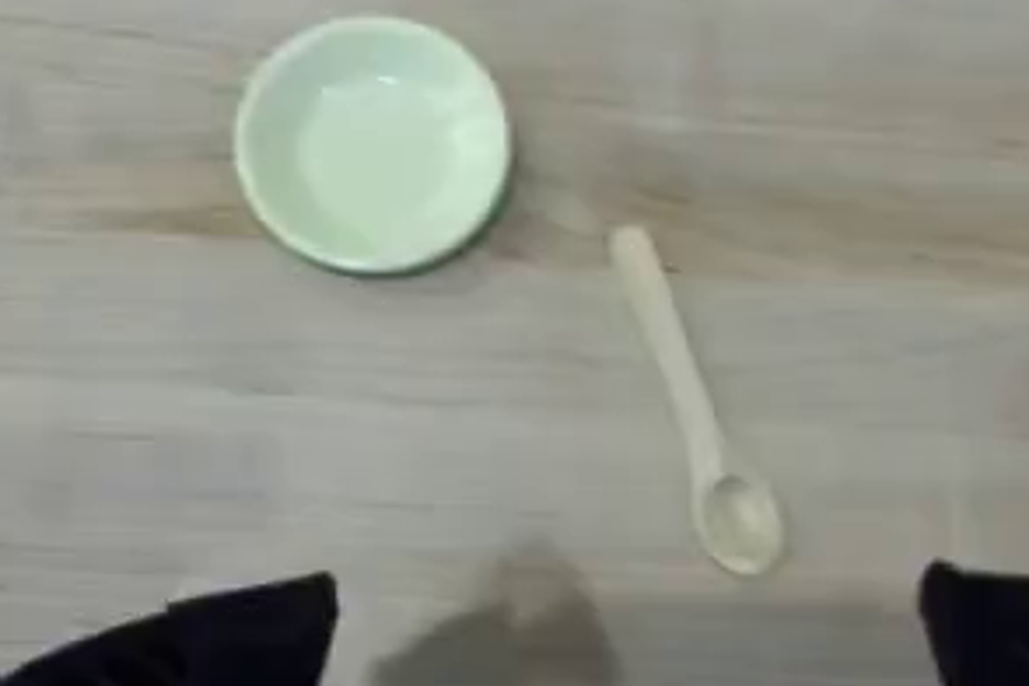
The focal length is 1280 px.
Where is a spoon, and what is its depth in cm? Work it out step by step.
Position in the image: (694, 404)
Edge pixels: (606, 244), (763, 572)
Span in pixels = sqrt((763 - 606)^2 + (572 - 244)^2) = 364 px
Real span: about 10.9 cm
Distance from the camera = focal length * real span / span in pixels = 1280 * 10.9 / 364 = 38.3 cm
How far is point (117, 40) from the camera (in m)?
0.385
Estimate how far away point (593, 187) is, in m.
0.390
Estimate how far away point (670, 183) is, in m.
0.393
